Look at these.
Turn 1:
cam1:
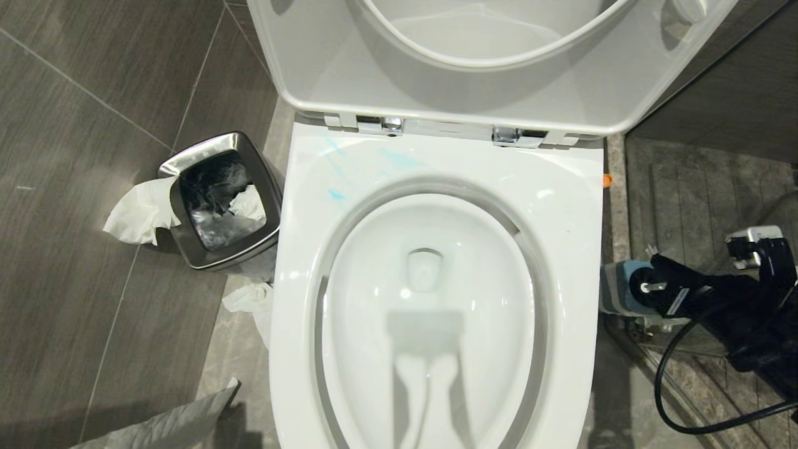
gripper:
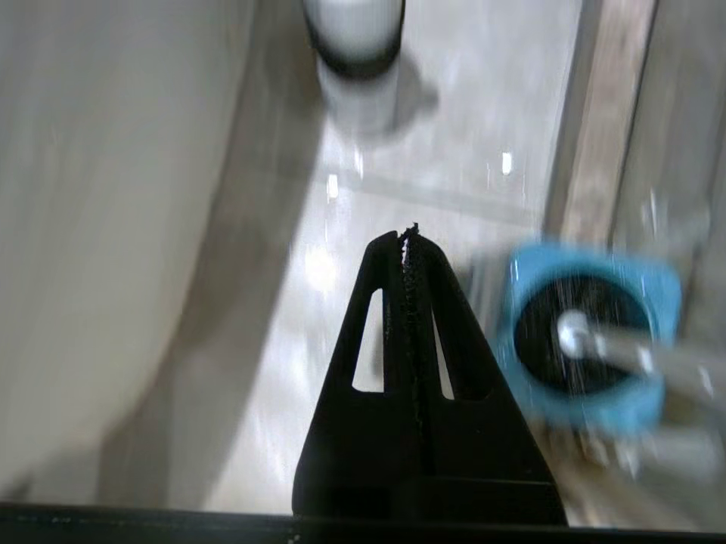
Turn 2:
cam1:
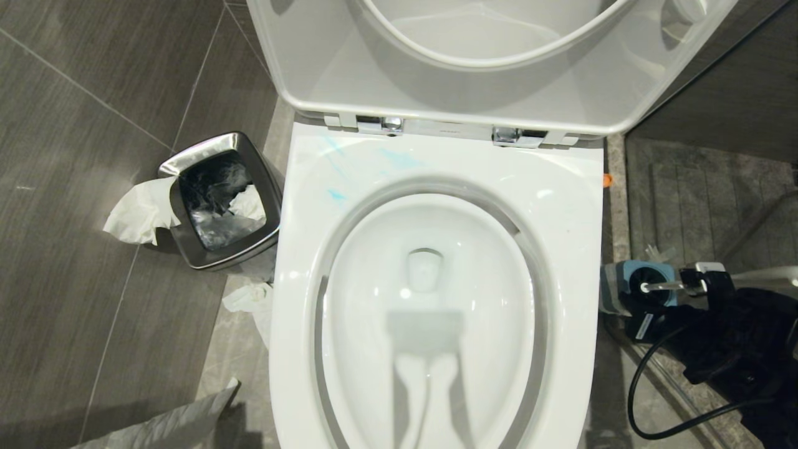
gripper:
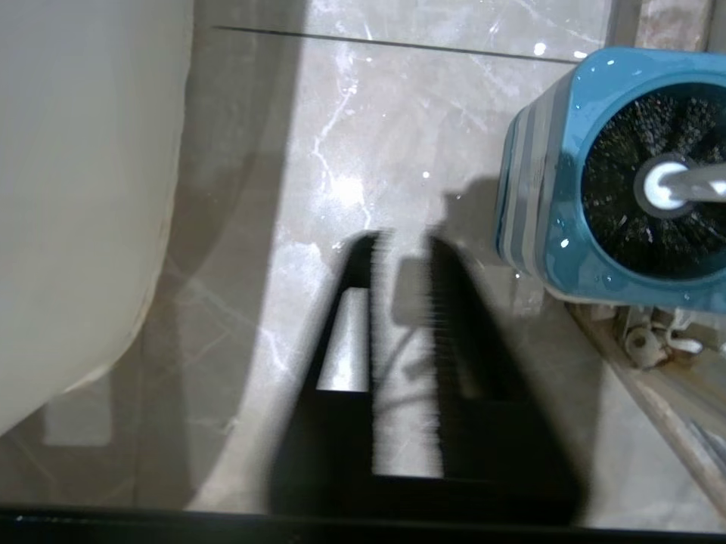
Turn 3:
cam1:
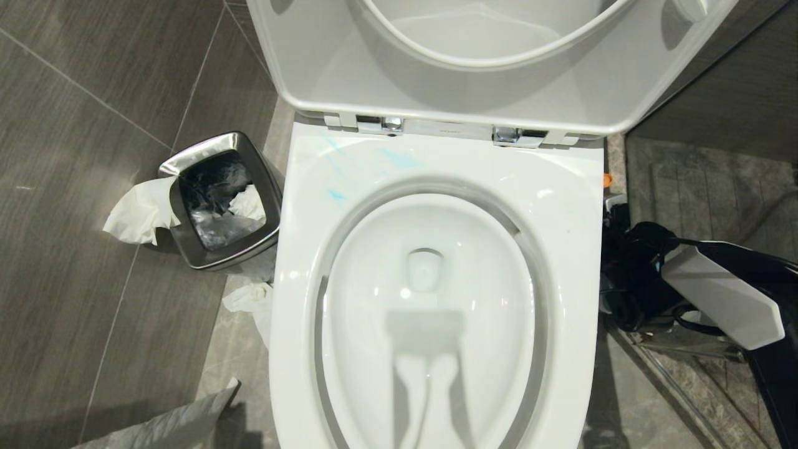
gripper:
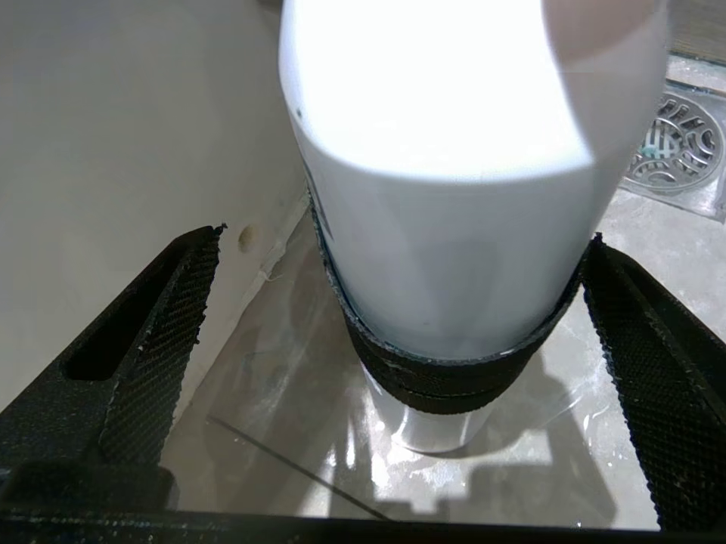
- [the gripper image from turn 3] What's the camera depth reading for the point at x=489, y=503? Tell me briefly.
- About 0.251 meters.
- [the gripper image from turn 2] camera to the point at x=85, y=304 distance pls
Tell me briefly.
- Approximately 0.338 meters.
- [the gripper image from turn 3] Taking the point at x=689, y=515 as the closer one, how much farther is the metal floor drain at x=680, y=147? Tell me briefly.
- Looks like 0.252 meters.
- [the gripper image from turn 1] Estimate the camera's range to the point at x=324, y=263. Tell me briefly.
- It's about 0.473 meters away.
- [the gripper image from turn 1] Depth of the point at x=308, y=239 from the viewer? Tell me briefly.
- Looks like 0.474 meters.
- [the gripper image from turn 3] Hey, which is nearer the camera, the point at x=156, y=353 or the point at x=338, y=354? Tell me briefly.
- The point at x=156, y=353 is closer to the camera.
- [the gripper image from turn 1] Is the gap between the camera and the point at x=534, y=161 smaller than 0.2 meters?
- No.
